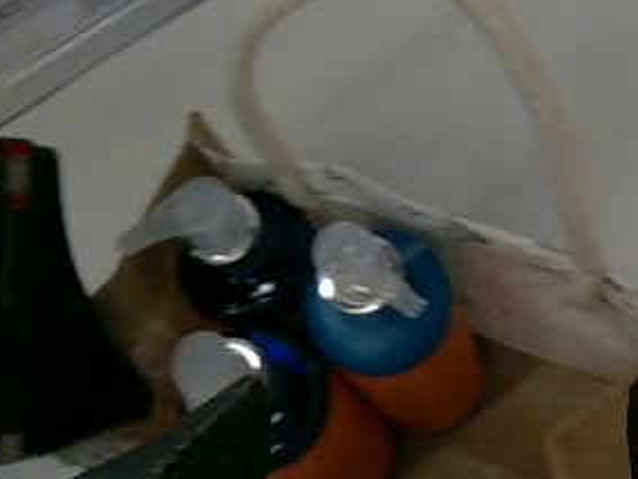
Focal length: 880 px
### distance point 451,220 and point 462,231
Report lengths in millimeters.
Looks like 7 millimeters.

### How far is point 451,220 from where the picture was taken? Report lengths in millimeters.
308 millimeters.

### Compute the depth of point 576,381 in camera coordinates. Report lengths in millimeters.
Estimated at 420 millimeters.

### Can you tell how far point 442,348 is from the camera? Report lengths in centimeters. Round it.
About 33 centimeters.

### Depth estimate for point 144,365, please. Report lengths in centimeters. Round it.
About 35 centimeters from the camera.

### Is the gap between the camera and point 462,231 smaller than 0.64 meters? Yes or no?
yes

